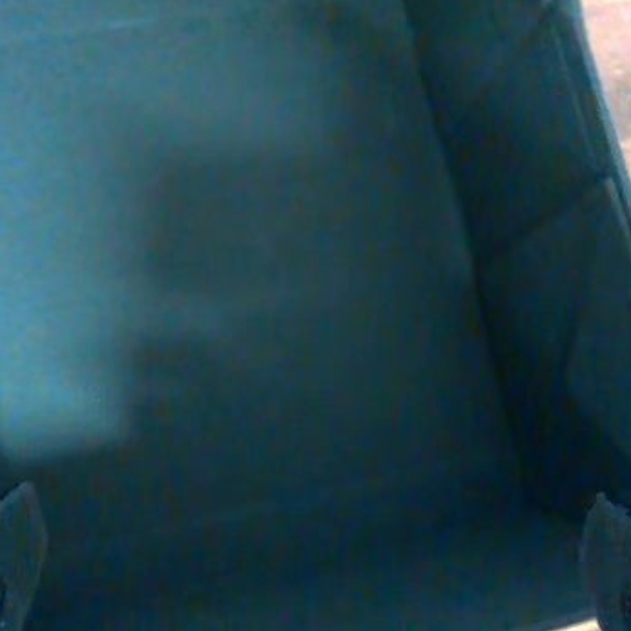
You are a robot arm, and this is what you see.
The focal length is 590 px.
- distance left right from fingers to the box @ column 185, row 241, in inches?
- Left: 1.5 in.
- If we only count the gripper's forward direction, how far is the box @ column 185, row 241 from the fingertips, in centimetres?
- 10.1 cm.
